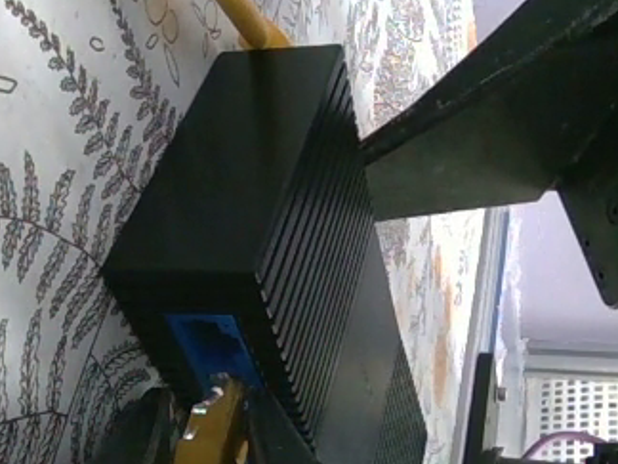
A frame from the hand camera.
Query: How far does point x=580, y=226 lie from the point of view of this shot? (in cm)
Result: 22.5cm
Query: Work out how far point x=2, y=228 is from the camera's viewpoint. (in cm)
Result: 11.1cm
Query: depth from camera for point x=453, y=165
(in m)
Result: 0.209m
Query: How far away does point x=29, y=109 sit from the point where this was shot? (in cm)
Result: 11.8cm
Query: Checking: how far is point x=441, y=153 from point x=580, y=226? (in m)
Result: 0.049m
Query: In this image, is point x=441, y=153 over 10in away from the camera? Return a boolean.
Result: false
